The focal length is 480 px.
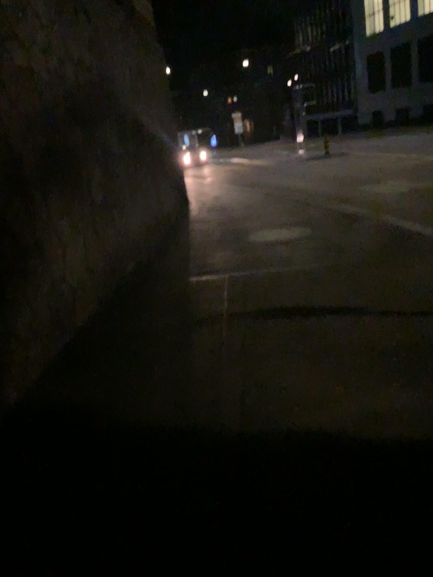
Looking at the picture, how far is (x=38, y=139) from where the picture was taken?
13.2 feet

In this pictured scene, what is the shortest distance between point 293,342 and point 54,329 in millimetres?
1875

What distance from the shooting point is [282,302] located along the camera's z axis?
4395 mm

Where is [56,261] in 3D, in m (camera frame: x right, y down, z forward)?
(-1.34, -0.17, 4.09)

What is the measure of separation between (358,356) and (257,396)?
0.81 metres

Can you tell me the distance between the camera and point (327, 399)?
2725mm

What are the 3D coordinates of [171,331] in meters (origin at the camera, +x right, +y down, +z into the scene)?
(-0.36, 0.40, 3.94)

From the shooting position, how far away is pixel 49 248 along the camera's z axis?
3959mm

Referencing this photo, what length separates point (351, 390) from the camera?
2.79 metres

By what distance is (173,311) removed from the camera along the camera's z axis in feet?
14.4

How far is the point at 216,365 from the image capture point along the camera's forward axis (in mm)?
3271

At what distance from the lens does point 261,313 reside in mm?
4172

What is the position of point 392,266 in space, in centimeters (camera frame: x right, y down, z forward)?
(172, -16, 471)

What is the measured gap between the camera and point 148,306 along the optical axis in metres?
4.55
